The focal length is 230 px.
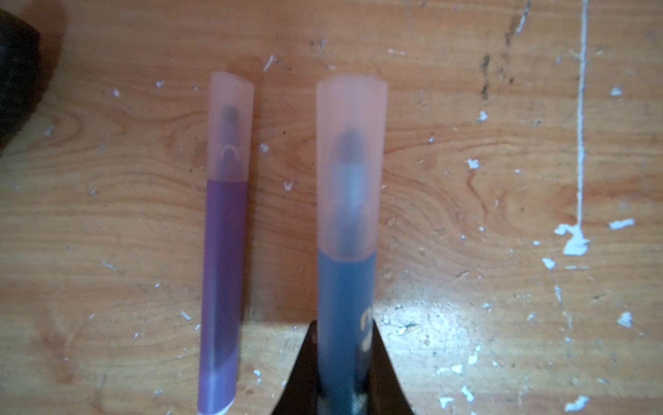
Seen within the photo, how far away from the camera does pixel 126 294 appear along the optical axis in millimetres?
107

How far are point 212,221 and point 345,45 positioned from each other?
0.277ft

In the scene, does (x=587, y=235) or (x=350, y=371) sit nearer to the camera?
(x=350, y=371)

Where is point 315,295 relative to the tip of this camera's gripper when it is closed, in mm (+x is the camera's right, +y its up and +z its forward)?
(-9, 10, 13)

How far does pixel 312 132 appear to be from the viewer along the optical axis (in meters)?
0.10

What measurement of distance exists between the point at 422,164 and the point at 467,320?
71mm

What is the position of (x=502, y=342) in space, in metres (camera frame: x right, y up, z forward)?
(0.078, -0.063, 0.110)

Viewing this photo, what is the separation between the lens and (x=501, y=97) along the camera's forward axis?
9.7cm

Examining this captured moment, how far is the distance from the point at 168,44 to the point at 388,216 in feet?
0.37

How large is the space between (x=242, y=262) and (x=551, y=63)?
15.0 centimetres

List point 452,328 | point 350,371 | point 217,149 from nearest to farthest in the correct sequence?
point 350,371, point 217,149, point 452,328

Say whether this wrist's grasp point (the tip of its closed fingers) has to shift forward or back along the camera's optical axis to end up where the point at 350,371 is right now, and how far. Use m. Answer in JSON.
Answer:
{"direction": "back", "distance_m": 0.030}

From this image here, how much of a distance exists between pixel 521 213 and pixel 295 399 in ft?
0.36

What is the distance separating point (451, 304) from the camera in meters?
0.11

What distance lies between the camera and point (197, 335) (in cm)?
11.0

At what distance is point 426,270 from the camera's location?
106 millimetres

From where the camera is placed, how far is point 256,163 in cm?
10.0

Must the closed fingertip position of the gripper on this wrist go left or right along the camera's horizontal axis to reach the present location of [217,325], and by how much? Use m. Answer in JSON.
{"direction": "left", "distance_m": 0.050}

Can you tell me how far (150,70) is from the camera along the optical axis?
95 mm

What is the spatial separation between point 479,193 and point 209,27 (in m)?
0.13

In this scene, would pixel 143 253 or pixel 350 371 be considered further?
pixel 143 253

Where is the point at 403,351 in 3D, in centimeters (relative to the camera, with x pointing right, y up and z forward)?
(3.2, -6.8, 11.0)

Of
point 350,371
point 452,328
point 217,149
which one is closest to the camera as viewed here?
point 350,371

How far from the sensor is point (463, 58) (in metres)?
0.10

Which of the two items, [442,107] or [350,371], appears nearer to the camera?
[350,371]

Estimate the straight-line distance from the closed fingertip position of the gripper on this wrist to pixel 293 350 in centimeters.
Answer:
3.1

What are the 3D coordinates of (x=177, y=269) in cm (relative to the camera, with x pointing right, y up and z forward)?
(-7.3, -3.0, 10.6)
